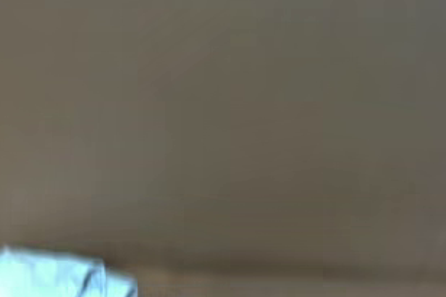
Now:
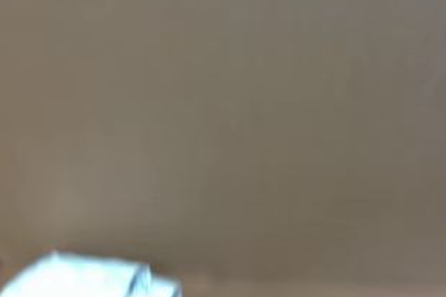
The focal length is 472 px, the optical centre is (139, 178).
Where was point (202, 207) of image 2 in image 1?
[158, 199]
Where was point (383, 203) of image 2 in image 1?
[341, 194]
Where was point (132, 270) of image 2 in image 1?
[86, 264]
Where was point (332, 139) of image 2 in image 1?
[291, 130]
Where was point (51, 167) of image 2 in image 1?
out of view
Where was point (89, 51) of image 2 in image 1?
[34, 33]
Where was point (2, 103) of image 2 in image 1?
out of view
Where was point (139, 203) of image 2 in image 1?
[94, 195]
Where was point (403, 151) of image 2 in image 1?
[362, 142]
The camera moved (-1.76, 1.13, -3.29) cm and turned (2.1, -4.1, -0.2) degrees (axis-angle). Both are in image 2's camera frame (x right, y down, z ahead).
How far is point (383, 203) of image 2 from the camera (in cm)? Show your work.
In image 1: (341, 194)
Lens distortion: small
Without the rotation = (341, 194) rotated by (-2.1, 4.1, 0.2) degrees = (383, 213)
Disparity in y = 213 - 203 = 10 px
Pixels from centre = 213 - 178 = 35 px
Depth = (focal length · move down - pixels from centre · move ahead) / disparity = (472 · 1.13 - 35 · (-3.29)) / 10 = (533.36 - (-115.15)) / 10 = 648.51 / 10 = 64.9 cm
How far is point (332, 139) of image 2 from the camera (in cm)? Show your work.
In image 1: (291, 130)
Lens distortion: small
Without the rotation = (291, 130) rotated by (-2.1, 4.1, 0.2) degrees = (329, 147)
Disparity in y = 147 - 139 = 8 px, too small to triangulate
Estimated depth ≈ 60.2 cm
